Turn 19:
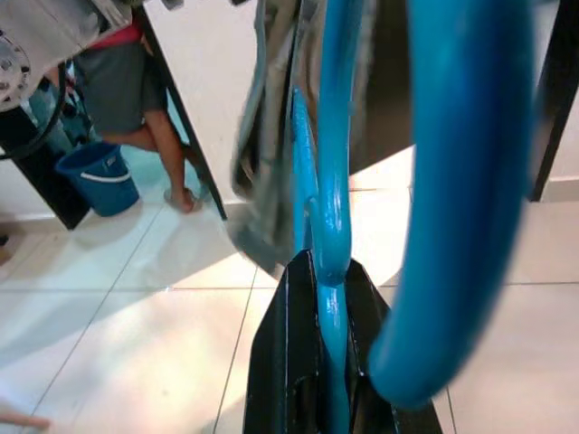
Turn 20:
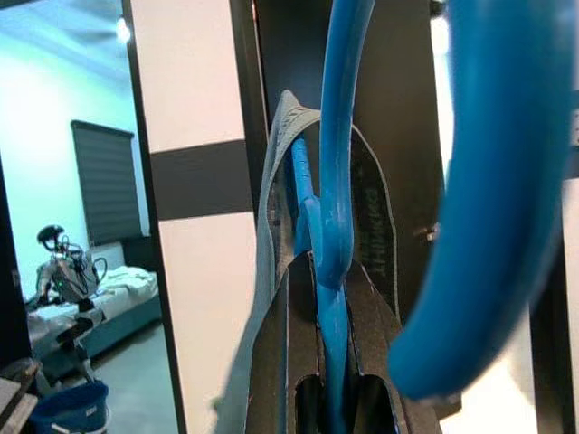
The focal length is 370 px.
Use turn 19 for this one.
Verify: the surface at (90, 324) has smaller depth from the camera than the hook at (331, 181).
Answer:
no
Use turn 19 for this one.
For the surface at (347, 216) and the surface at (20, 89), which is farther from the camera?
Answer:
The surface at (20, 89) is the farther one.
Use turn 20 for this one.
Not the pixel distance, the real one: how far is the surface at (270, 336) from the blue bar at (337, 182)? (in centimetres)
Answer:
It comes to 3.3cm.
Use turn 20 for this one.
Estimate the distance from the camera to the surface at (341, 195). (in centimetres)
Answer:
Depth: 7.2cm.
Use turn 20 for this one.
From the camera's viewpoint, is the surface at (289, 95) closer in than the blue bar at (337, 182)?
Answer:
no
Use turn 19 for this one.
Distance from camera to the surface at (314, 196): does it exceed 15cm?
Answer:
no
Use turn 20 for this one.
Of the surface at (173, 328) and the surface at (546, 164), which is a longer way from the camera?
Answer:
It would be the surface at (173, 328).
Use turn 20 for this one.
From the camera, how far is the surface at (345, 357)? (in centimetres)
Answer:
Its depth is about 6.6cm.
